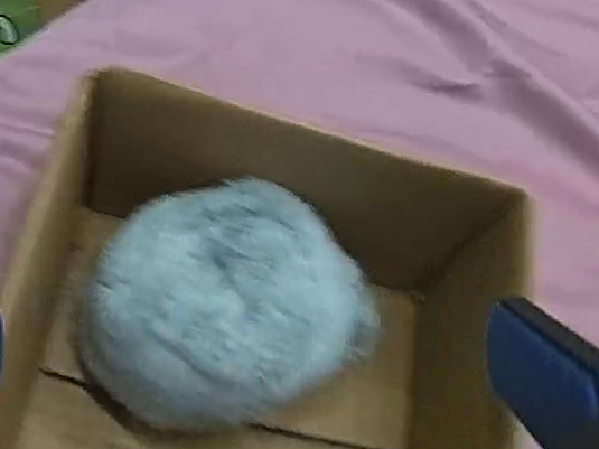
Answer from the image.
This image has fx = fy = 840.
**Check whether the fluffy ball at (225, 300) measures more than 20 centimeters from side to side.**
no

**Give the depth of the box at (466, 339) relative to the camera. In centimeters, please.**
27.4 centimeters

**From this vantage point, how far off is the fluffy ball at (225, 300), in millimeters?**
249 millimeters

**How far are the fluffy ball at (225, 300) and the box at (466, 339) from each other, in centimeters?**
8.9 centimeters

